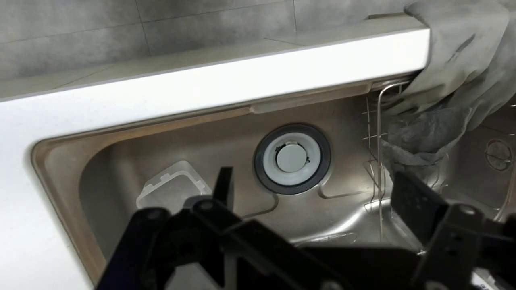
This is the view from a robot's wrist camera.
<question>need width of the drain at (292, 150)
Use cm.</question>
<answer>About 19 centimeters</answer>
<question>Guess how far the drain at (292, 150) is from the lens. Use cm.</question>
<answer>About 72 centimeters</answer>
